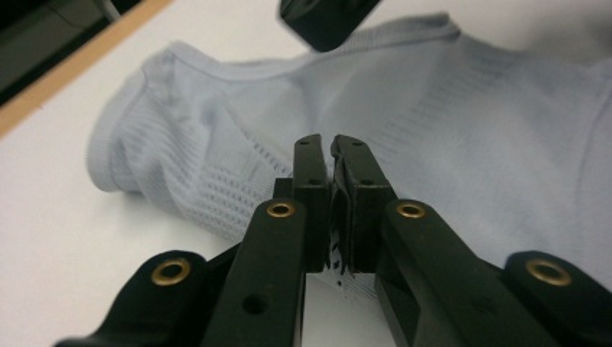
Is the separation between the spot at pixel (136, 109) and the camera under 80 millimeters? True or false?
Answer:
false
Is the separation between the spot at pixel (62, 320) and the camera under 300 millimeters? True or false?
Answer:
true
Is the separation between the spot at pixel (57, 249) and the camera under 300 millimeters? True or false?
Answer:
true
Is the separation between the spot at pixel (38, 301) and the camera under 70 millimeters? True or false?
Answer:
false
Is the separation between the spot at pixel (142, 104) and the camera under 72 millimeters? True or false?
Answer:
false
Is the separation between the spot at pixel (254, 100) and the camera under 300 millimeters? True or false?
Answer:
true
